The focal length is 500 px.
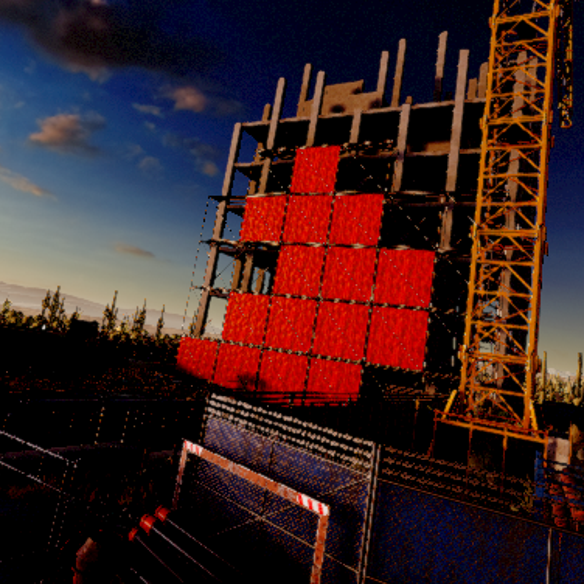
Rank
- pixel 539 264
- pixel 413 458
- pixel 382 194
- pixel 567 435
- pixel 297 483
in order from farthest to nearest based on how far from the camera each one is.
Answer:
pixel 382 194
pixel 539 264
pixel 567 435
pixel 413 458
pixel 297 483

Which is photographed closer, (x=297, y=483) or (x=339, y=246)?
(x=297, y=483)

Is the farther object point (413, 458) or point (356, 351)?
point (356, 351)

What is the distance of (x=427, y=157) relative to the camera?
3653 cm

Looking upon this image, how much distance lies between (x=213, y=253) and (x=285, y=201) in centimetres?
893

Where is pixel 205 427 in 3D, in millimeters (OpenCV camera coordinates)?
(-1584, 2472, 9449)

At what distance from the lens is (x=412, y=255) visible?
1302 inches

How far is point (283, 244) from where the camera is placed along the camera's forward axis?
38105mm

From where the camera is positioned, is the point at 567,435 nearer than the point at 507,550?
No

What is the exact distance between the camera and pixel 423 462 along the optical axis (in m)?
15.6

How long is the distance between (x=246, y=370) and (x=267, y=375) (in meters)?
1.94

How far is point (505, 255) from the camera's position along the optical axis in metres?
31.2

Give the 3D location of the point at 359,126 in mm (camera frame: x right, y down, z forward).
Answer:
(5500, -13462, 39116)

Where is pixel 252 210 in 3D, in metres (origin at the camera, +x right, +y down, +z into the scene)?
(-3.18, -6.79, 40.17)

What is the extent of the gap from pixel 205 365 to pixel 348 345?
476 inches

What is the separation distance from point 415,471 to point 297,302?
74.2ft

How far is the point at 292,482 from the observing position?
763cm

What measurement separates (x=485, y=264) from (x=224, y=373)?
2298 centimetres

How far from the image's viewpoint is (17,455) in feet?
37.8

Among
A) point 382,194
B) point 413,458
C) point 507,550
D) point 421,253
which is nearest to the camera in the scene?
point 507,550

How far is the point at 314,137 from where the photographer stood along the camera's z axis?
41047mm

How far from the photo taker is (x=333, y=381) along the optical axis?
3423cm

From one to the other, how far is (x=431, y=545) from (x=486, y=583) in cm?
66
